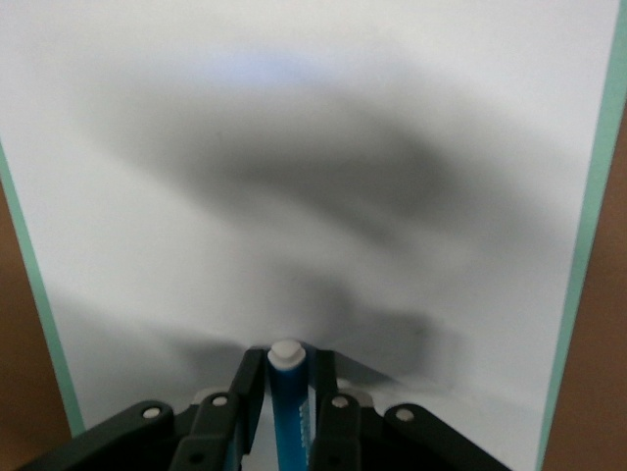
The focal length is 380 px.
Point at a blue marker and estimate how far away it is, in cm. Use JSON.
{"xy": [289, 407], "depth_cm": 15.1}
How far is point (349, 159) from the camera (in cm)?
13.2
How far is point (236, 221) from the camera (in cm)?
14.4
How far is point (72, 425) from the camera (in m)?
0.187
